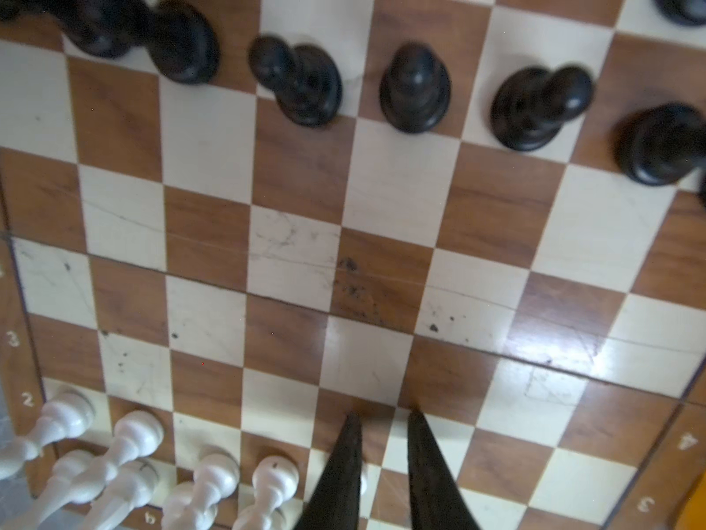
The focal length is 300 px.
Would the part of the board at (234, 271) be in the half of this photo touching the neighbouring image if the neighbour went on the right?
=> No
Would the test x > width / 2 evaluate to true for the board at (234, 271)?
=> No
